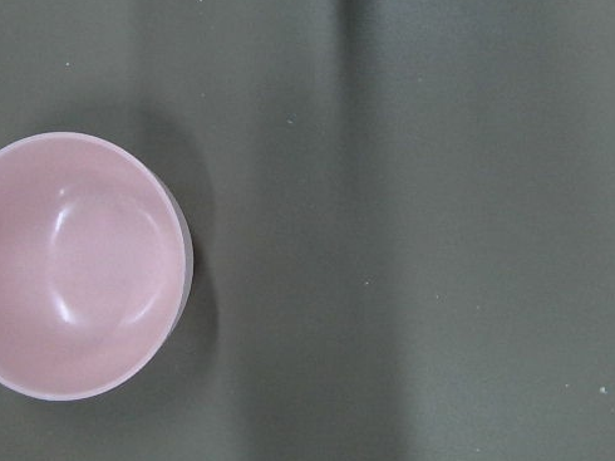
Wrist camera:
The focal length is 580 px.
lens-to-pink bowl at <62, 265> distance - 36cm.
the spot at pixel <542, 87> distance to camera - 31cm.
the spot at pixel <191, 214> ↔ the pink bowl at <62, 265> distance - 8cm.
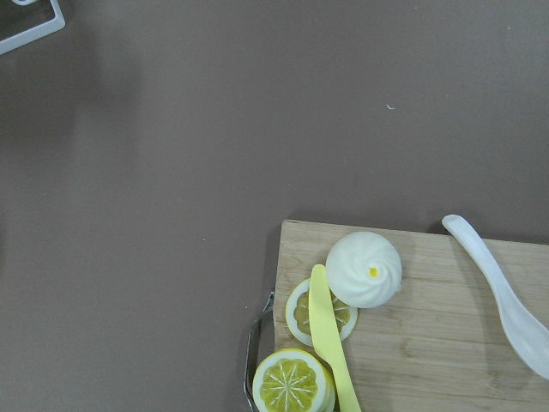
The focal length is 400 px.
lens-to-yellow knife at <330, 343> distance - 31cm.
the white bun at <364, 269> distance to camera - 28cm.
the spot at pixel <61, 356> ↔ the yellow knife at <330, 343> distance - 22cm.
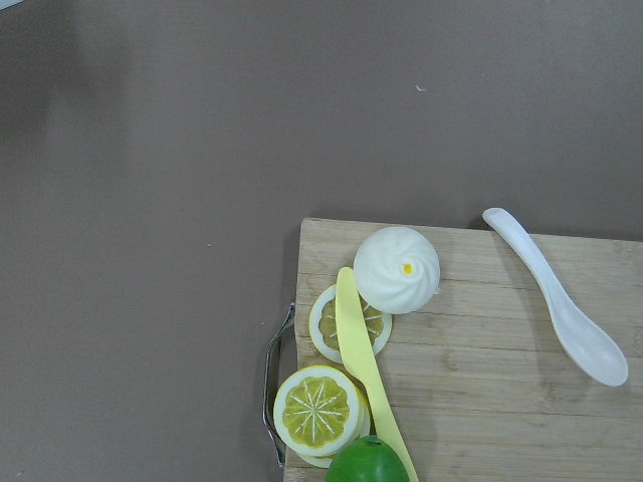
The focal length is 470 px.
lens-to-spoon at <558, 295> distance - 32cm.
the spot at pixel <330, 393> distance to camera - 30cm.
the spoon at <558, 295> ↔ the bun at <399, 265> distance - 12cm.
